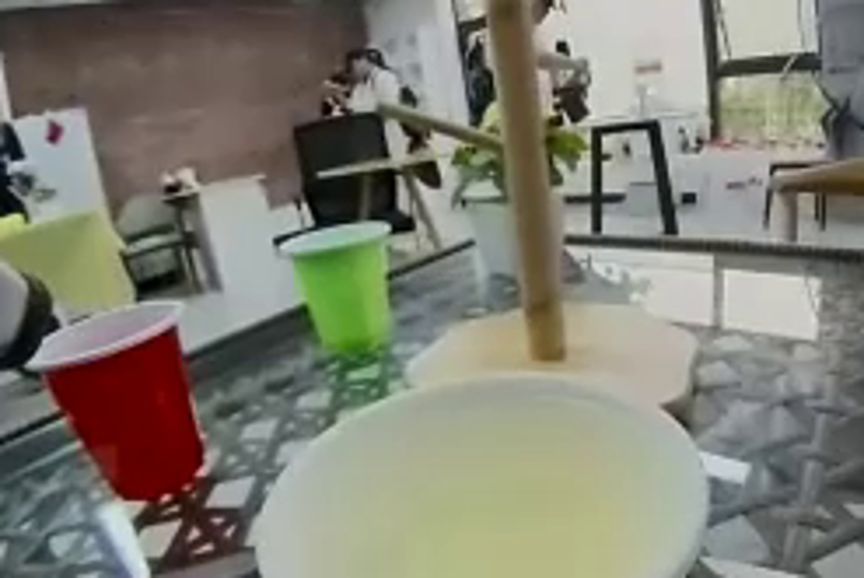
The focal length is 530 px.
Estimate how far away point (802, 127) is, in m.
3.508
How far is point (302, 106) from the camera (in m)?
5.086
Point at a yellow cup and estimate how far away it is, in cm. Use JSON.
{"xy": [487, 541], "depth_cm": 7.6}
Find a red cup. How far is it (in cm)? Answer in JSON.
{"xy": [117, 373], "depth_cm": 18.5}
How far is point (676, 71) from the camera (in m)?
3.961
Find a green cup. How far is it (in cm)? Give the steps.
Location: (341, 260)
Endpoints: (300, 289), (388, 285)
Span in the image = √((388 - 300)² + (289 - 285)²) = 88 px
Actual span ≈ 5.6 cm
Distance from the camera = focal length · actual span / span in the image = 530 · 5.6 / 88 = 33.7 cm
